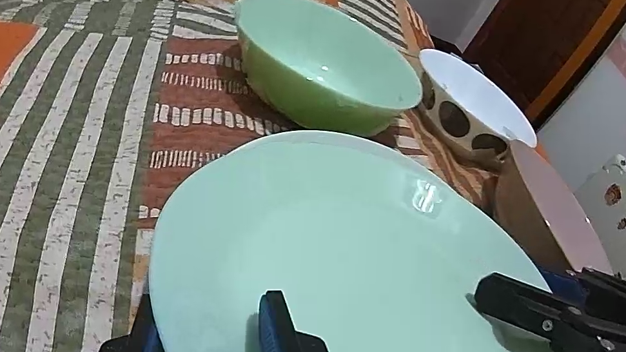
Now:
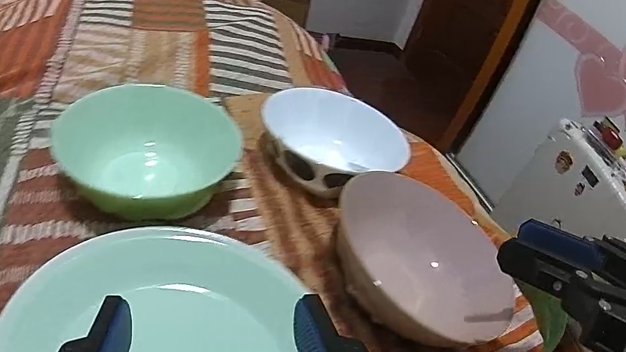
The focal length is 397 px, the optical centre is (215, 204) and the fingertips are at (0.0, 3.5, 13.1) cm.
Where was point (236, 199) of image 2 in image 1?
[401, 135]
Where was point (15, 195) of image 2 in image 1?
[165, 75]
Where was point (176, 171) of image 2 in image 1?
[356, 89]
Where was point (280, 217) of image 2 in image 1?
[442, 163]
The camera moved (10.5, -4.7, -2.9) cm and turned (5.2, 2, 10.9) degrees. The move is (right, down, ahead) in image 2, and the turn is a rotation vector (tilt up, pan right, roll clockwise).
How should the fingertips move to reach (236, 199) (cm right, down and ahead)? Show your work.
Match in image 1: (401, 135)
Lens distortion: too large to triangulate
Estimated depth ≈ 31.4 cm
Right of the camera = (x - centre x) · depth / focal length = (236 - 215) · 31.4 / 397 = 1.7 cm
Down from the camera = (y - centre y) · depth / focal length = (199 - 204) · 31.4 / 397 = -0.4 cm
Offset = (right, down, depth) - fingertips = (1.7, -0.4, 31.4) - (0.0, 3.5, 13.1) = (1.7, -3.9, 18.3) cm
Is that point where the fingertips would close? no
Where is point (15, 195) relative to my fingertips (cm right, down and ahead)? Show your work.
Match in image 1: (165, 75)
Lens distortion: too large to triangulate
Estimated depth ≈ 29.3 cm
Right of the camera ≈ -16.2 cm
Down from the camera ≈ -0.8 cm
Offset = (right, down, depth) - fingertips = (-16.2, -0.8, 29.3) - (0.0, 3.5, 13.1) = (-16.2, -4.3, 16.2) cm
Is that point where the fingertips would close? no
